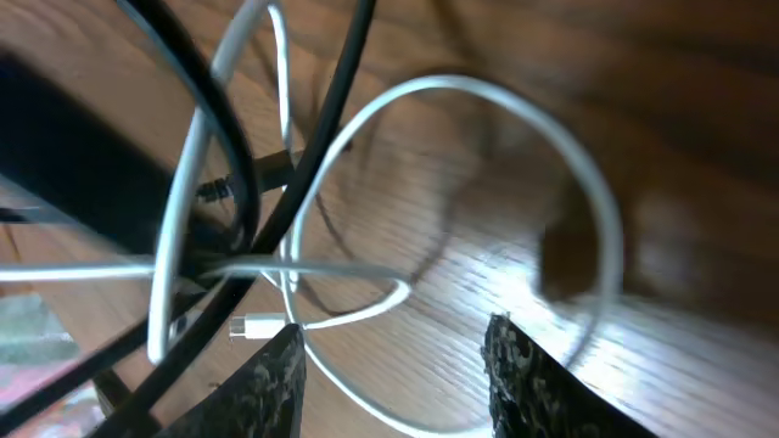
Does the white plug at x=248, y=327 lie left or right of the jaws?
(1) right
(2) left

(2) left

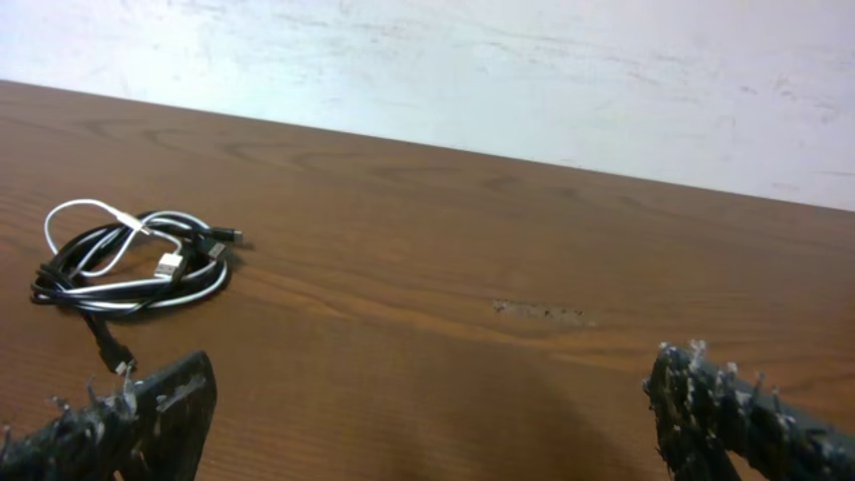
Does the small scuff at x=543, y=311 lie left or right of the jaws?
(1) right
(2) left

(1) right

